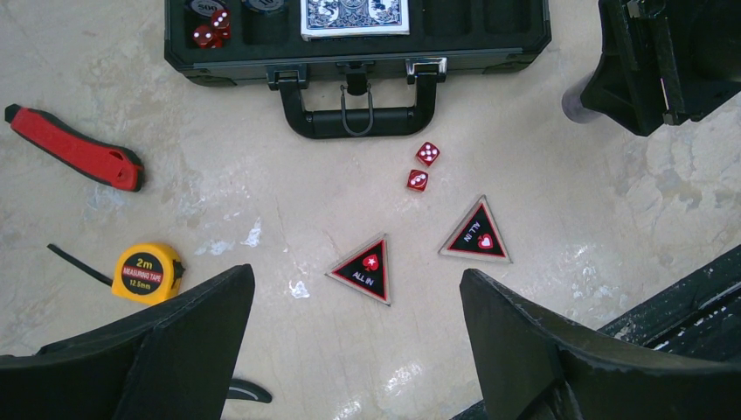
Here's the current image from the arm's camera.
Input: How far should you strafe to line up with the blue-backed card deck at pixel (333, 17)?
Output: It's 2.8 cm left.
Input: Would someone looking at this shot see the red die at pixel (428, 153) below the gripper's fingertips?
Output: No.
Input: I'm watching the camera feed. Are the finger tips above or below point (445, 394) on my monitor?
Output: In the photo, the finger tips are above point (445, 394).
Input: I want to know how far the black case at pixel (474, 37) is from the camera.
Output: Its depth is about 32.0 cm.
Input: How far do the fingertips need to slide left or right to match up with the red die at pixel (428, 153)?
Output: Best guess: 5.7 cm right.
